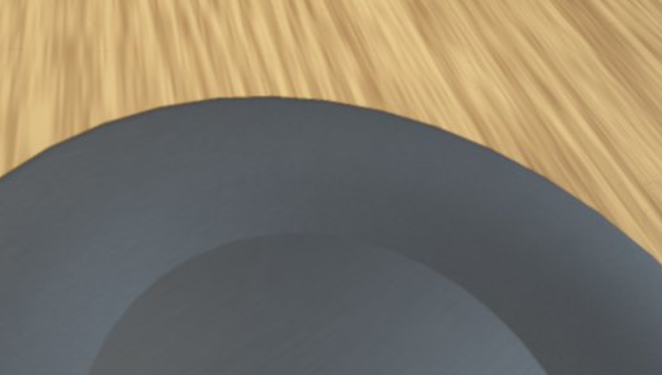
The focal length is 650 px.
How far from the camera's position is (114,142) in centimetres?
20.0

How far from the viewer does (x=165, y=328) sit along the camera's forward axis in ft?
0.58

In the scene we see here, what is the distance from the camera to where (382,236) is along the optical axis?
218 millimetres

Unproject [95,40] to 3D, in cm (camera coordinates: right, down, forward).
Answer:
(-9.9, -6.2, 26.6)

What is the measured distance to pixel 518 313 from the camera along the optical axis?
0.21 m

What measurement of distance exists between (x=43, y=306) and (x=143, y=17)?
6.40 inches

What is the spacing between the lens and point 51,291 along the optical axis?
6.60 inches

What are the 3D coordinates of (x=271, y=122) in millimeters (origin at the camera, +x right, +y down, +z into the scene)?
(-21, -22, 227)

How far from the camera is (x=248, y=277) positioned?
0.640 ft

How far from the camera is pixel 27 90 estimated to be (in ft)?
0.77

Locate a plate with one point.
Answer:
(289,301)

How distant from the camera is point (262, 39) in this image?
0.966 feet
